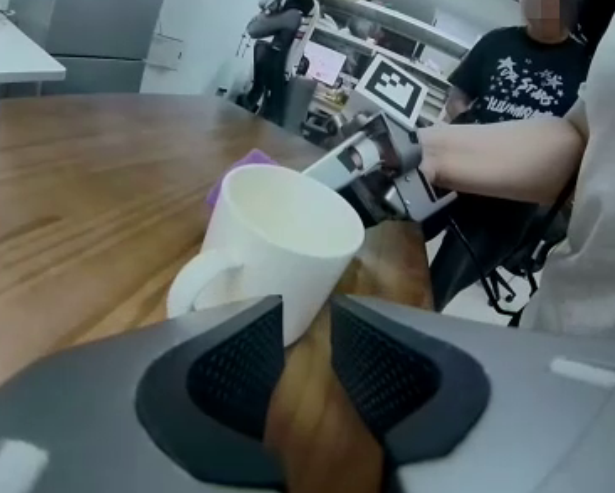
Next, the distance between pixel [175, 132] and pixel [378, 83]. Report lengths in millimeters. Roughly 316 mm in a straight line.
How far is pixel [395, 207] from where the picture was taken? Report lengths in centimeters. 23.1 cm from the camera.
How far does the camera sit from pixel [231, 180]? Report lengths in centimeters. Roughly 12.7 cm from the viewpoint.
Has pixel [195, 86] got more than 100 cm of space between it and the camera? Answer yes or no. yes
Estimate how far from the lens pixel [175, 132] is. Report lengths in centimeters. Roughly 34.1 cm.
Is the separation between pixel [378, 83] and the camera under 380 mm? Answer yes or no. yes
